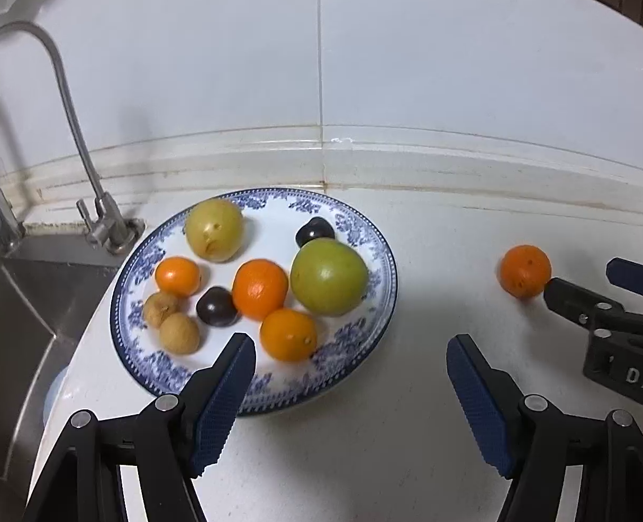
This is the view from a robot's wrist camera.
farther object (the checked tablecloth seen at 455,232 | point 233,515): no checked tablecloth in this image
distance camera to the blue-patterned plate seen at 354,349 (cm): 18.3
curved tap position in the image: 100,223
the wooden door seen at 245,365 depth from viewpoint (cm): no wooden door in this image
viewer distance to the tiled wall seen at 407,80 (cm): 26.0
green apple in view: yes
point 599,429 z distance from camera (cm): 5.3
